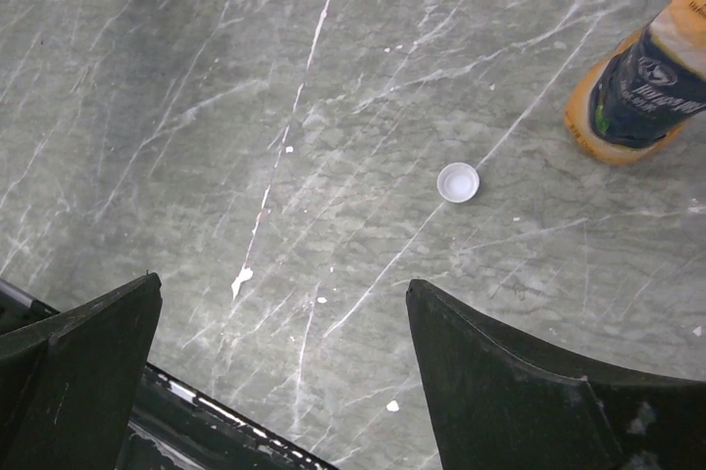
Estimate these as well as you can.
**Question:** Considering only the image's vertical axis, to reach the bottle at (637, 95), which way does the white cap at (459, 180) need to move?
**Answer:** Up.

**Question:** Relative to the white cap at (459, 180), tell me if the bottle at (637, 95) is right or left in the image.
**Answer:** Right.

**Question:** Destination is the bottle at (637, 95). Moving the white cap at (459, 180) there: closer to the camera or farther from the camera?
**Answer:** Closer.

